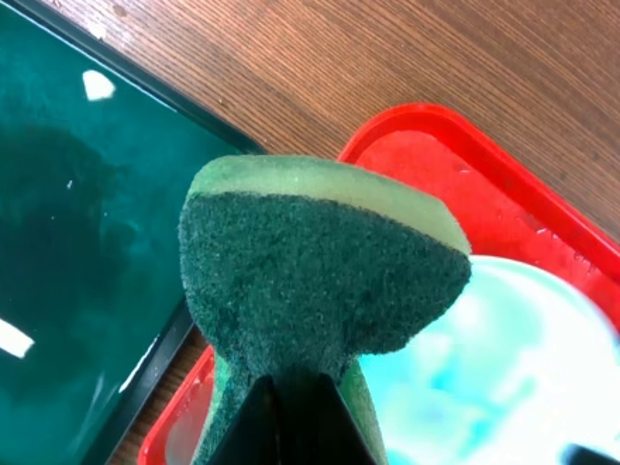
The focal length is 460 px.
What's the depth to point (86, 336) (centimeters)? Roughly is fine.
26cm.
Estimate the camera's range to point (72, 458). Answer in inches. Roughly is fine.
11in.
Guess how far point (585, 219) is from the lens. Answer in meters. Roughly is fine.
0.29m.
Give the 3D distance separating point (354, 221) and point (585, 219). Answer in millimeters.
254mm.
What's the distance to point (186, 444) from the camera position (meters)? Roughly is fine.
0.29m.
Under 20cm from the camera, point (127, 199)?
No.
